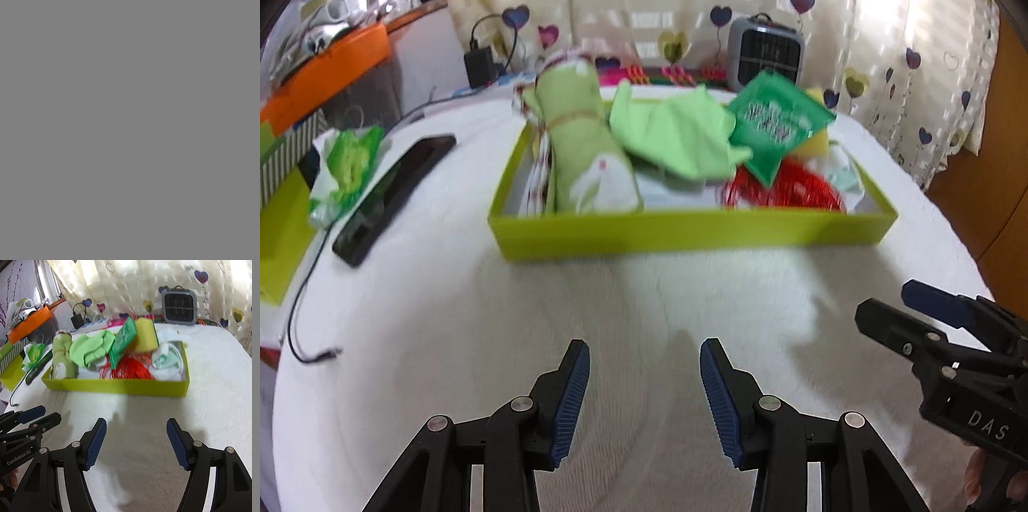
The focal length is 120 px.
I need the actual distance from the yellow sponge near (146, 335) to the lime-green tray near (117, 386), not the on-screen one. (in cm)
~8.6 centimeters
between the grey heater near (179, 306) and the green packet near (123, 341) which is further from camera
the grey heater
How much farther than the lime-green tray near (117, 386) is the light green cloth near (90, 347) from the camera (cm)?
~3.2 centimeters
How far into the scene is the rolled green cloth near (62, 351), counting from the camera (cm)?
~20.4 centimeters
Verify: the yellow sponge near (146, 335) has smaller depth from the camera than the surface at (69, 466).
no
